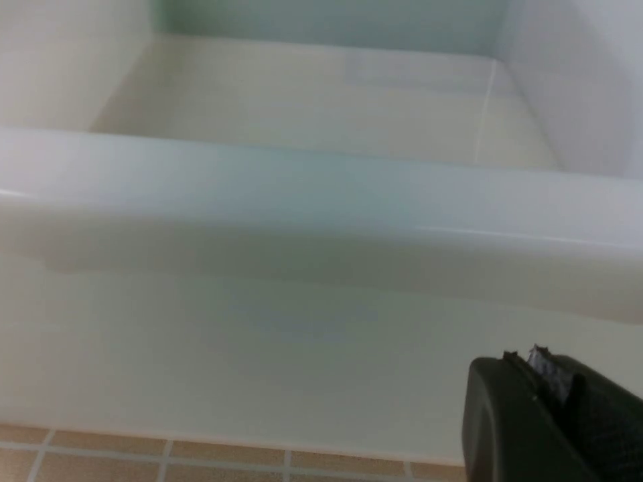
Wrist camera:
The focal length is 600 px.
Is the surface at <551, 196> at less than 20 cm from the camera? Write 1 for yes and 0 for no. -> 1
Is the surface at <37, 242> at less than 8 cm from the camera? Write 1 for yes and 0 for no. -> 0
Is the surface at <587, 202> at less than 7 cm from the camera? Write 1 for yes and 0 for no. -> 0
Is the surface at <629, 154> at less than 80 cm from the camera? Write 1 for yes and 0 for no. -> 1
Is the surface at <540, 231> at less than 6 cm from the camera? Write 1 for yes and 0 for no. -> 0
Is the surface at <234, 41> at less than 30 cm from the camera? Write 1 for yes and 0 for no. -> 0
